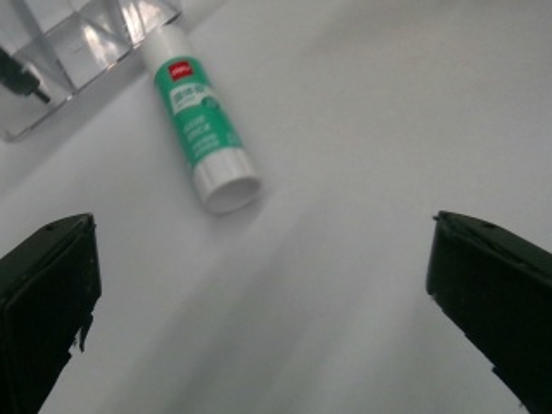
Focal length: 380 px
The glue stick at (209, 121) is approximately 2.2cm in width.
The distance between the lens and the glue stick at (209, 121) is 15.3cm.
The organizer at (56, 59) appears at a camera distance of 20.6cm.
